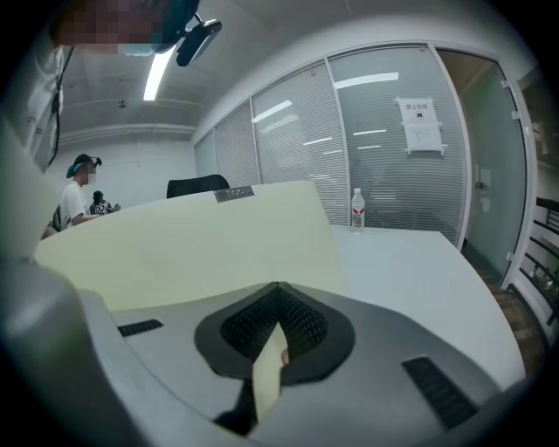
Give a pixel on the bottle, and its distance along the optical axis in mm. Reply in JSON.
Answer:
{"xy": [356, 208], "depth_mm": 575}

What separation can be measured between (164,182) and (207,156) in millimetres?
1119

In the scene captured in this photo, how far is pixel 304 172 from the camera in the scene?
1.31 meters

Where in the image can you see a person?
(79, 195)

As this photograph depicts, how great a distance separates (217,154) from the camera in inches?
81.14

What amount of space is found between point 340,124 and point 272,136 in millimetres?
766

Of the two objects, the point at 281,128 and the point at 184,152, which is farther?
the point at 184,152

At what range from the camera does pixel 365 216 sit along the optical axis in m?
1.07

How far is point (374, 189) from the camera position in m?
0.98

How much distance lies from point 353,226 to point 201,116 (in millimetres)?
3446

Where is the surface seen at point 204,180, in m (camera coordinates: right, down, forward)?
(-0.441, -0.230, 0.679)

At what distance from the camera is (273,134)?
4.536ft

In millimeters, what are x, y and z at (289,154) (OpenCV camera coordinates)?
(83, -709, 1346)

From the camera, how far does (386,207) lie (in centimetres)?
95.0

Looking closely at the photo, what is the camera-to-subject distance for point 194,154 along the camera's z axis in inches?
103.30

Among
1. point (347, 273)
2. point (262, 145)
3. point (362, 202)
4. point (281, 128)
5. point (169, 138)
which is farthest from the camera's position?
point (169, 138)

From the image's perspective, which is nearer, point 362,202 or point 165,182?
point 362,202

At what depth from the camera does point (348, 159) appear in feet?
3.37

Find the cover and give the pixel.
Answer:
[202,249]

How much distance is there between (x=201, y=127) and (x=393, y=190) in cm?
342.5
